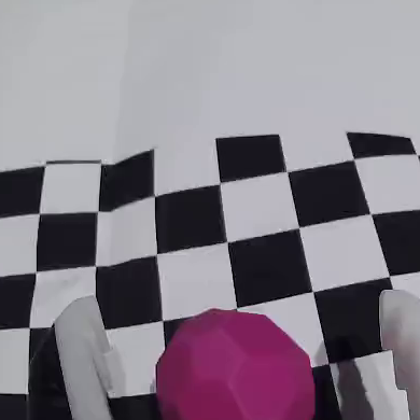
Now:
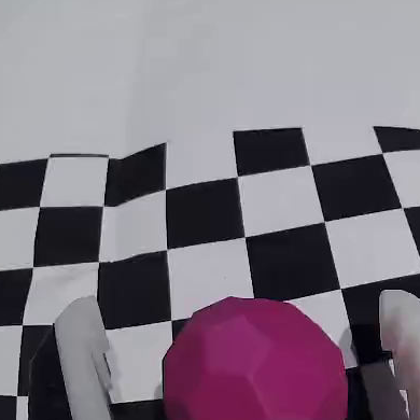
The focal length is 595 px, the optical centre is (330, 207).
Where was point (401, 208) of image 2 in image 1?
[369, 214]
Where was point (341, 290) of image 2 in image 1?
[314, 293]
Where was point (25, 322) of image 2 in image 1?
[31, 325]
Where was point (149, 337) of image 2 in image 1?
[143, 338]
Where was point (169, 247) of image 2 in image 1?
[159, 252]
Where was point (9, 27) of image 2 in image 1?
[1, 28]
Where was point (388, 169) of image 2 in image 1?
[359, 175]
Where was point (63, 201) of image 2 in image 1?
[60, 208]
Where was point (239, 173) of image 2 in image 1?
[221, 180]
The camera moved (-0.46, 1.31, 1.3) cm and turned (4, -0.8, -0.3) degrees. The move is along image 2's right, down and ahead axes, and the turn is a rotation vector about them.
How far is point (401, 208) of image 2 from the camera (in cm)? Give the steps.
Match in image 1: (369, 214)
Lens distortion: small
With the camera's turn undone = (369, 214) rotated by (-4, 0.8, 0.3) degrees = (377, 256)
Parallax in y = 256 − 208 = 48 px
Pixels from centre = 256 − 207 = 49 px
Depth = (focal length × move down − pixels from centre × move ahead) / parallax = (595 × 1.31 − 49 × 1.3) / 48 = (779.45 − 63.7) / 48 = 715.75 / 48 = 14.9 cm
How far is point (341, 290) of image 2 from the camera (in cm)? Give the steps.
Match in image 1: (314, 293)
Lens distortion: small
With the camera's turn undone = (314, 293) rotated by (-4, 0.8, 0.3) degrees = (322, 336)
Parallax in y = 336 − 290 = 46 px
Pixels from centre = 336 − 207 = 129 px
Depth = (focal length × move down − pixels from centre × move ahead) / parallax = (595 × 1.31 − 129 × 1.3) / 46 = (779.45 − 167.7) / 46 = 611.75 / 46 = 13.3 cm
